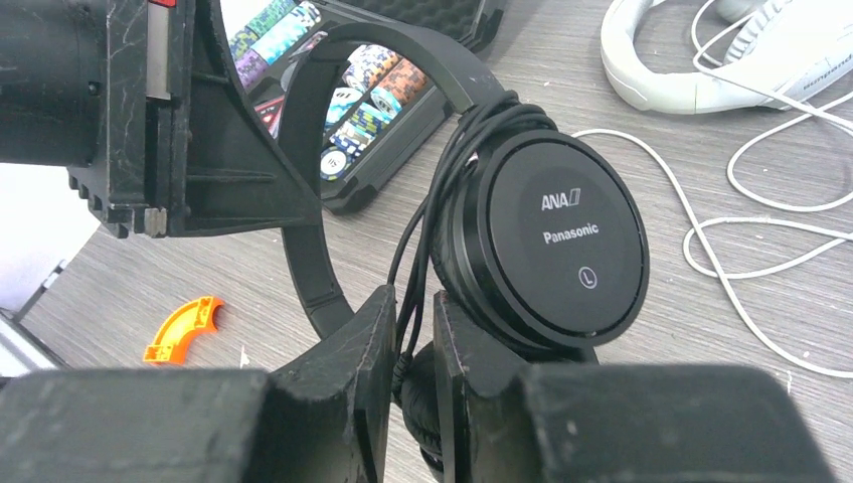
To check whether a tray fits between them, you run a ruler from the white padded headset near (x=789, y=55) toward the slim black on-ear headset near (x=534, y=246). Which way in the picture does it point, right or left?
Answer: left
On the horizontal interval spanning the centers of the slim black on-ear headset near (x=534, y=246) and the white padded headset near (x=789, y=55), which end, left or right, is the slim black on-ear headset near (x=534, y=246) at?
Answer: left
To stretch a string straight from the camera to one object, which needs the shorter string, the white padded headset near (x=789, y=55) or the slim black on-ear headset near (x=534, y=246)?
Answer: the slim black on-ear headset
